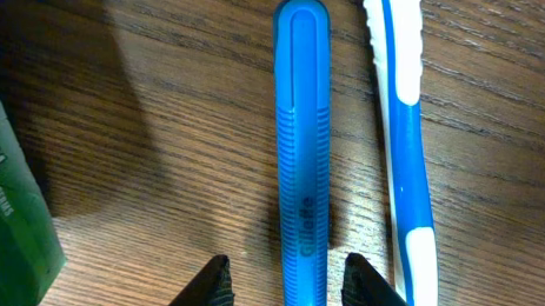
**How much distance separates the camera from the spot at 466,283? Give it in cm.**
~10.9 cm

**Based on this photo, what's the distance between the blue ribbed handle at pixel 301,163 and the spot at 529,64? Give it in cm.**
~5.4 cm

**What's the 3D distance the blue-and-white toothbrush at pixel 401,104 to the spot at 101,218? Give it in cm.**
~7.8 cm

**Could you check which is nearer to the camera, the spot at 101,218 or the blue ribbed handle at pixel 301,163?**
The blue ribbed handle at pixel 301,163

